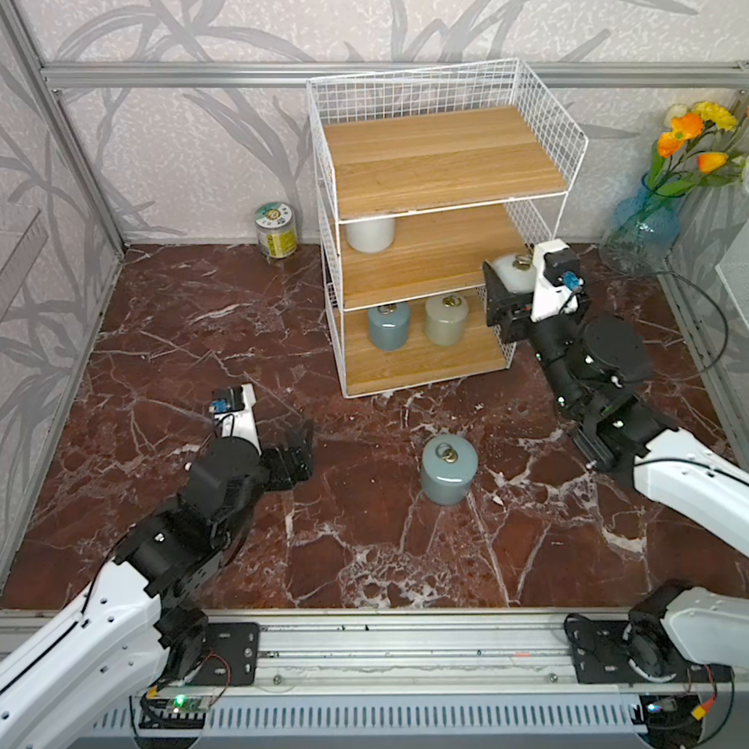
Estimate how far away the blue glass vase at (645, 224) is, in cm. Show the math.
Opposite edges: (620, 275), (670, 174)
Physical size ~ 21.7 cm
Apparent size = sqrt((670 - 620)**2 + (275 - 174)**2) = 113 px
Focal length ~ 580 px
Distance from the camera = focal length * physical size / apparent size = 580 * 21.7 / 113 = 111.4 cm
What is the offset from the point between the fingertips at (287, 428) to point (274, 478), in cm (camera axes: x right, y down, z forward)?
-0.4, 4.1, -9.3
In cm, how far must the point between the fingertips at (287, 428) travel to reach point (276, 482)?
10.3
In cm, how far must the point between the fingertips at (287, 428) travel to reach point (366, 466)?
17.7
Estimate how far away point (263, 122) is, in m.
1.06
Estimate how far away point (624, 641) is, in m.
0.75
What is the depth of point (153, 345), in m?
1.08
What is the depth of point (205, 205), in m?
1.21
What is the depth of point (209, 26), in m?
0.92
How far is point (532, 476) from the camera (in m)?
0.91
